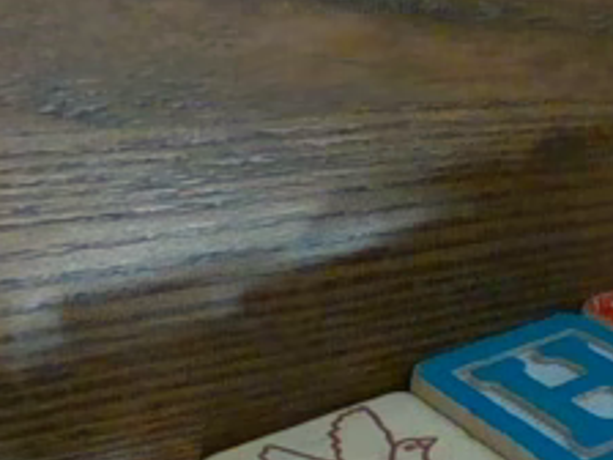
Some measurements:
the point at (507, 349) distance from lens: 11.9 cm
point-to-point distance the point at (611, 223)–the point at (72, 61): 8.2 cm
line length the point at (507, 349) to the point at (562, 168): 2.5 cm
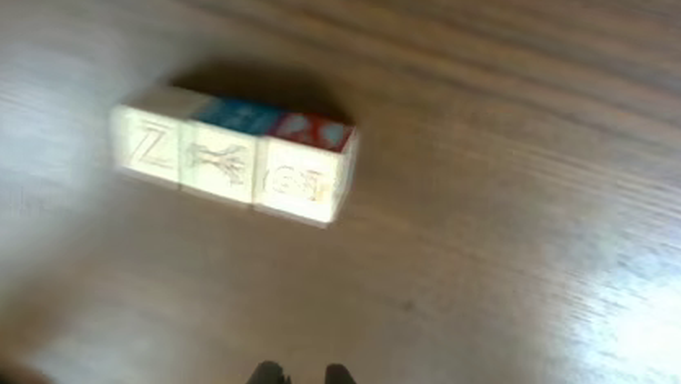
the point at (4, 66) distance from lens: 25.8 cm
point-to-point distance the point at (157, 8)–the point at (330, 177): 10.7 cm
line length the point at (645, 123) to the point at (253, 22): 15.1 cm
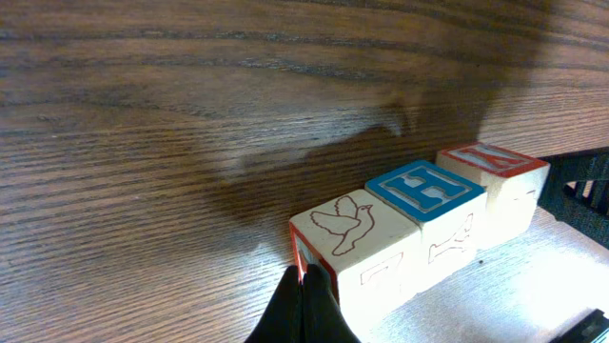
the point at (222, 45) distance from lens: 7.5 cm
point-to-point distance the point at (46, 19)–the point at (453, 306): 22.8 cm
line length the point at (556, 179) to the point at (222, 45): 13.5 cm
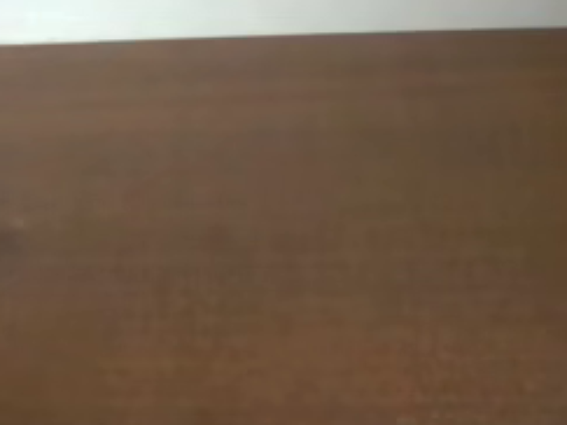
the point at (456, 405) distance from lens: 31.8 cm
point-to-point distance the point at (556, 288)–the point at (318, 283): 11.5 cm
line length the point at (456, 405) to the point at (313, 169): 18.4 cm
